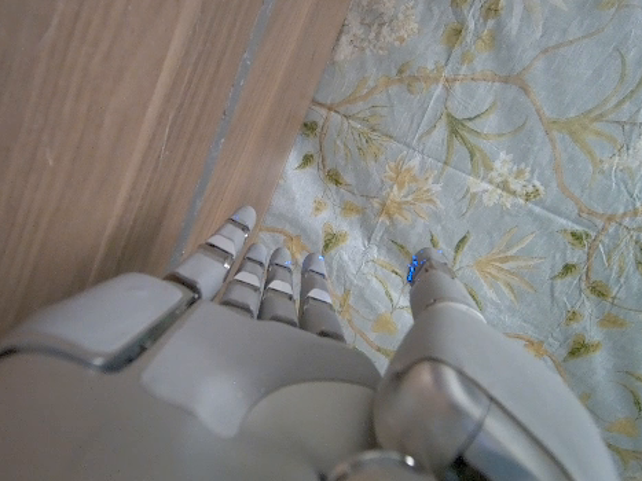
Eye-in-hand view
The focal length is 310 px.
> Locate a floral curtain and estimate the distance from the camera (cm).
x=550, y=171, 45.8 centimeters
